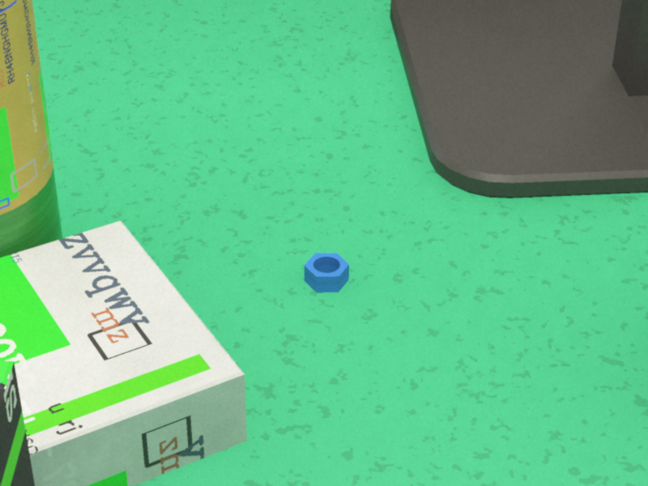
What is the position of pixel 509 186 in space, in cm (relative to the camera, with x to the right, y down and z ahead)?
(6.6, -2.0, 48.0)

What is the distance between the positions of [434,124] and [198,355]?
6.80 inches

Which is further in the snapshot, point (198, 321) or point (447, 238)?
point (447, 238)

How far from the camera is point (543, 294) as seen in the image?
440 millimetres

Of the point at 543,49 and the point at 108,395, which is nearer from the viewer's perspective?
the point at 108,395

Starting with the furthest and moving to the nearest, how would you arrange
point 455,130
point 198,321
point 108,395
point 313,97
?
point 313,97 → point 455,130 → point 198,321 → point 108,395

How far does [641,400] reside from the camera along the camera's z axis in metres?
0.399

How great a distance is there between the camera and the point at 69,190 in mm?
487

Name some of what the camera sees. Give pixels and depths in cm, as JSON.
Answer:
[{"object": "nut", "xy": [326, 272], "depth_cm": 44.8}]

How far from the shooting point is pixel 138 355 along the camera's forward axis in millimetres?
373

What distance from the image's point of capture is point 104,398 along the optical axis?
14.10 inches

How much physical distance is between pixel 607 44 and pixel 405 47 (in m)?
0.085

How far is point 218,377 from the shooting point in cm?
36.5

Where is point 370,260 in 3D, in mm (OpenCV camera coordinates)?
(16, 6, 454)

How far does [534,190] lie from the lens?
48.2 cm

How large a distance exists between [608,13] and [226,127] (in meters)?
0.182

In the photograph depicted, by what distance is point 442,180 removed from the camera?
1.622 feet

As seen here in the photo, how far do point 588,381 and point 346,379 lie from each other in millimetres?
73
